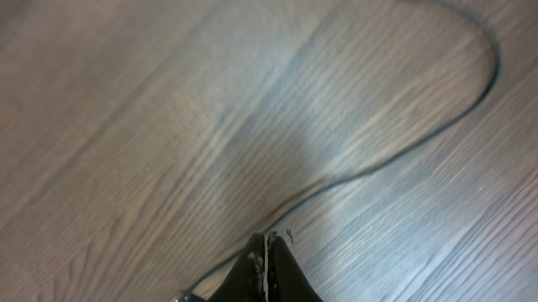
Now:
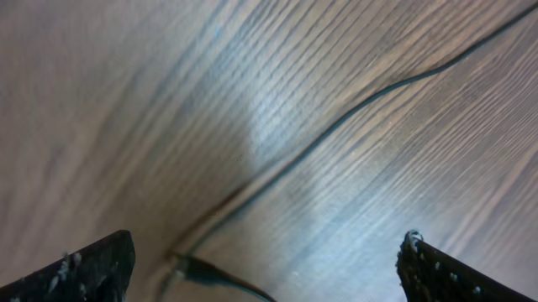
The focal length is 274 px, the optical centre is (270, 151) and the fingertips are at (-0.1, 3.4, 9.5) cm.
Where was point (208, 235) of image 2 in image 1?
[201, 279]
